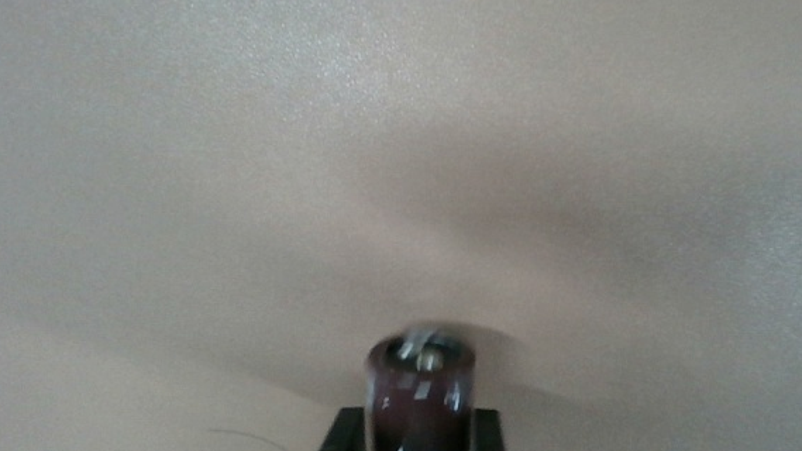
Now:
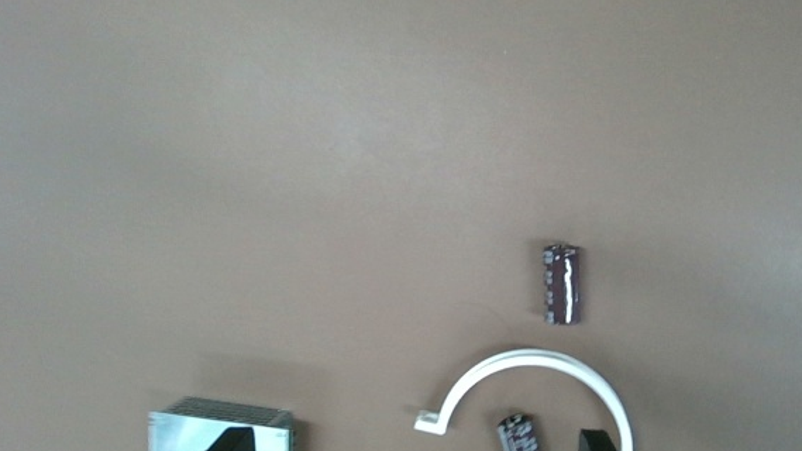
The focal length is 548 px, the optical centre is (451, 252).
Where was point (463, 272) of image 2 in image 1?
[218, 365]
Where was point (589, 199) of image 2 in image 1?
[539, 204]
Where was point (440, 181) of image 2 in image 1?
[146, 132]
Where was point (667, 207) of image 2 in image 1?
[744, 239]
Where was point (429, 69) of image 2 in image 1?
out of view
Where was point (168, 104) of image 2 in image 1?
out of view
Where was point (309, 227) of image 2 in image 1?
out of view
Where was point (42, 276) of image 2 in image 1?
out of view
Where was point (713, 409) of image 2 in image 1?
out of view
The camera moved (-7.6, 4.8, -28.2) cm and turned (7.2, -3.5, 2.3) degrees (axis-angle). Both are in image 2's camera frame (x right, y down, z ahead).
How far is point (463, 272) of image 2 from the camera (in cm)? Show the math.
In image 1: (218, 365)
Lens distortion: small
With the camera's turn undone = (218, 365) rotated by (-7.2, 3.5, -2.3) degrees = (255, 444)
Shift in x = 255 − 463 = -208 px
Pixels from centre = 255 − 451 = -196 px
Depth = (focal length × move right − pixels from centre × move ahead) ÷ shift = (548 × (-7.6) − (-196) × (-28.2)) ÷ (-208) = (-4164.8 − 5527.2) ÷ (-208) = -9692 ÷ (-208) = 46.6 cm
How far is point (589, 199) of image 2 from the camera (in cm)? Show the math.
In image 1: (539, 204)
Lens distortion: small
With the camera's turn undone = (539, 204) rotated by (-7.2, 3.5, -2.3) degrees = (573, 269)
Shift in y = 269 − 199 = 70 px
Pixels from centre = 269 − 252 = 17 px
Depth = (focal length × move down − pixels from centre × move ahead) ÷ shift = (548 × 4.8 − 17 × (-28.2)) ÷ 70 = (2630.4 − (-479.4)) ÷ 70 = 3109.8 ÷ 70 = 44.4 cm
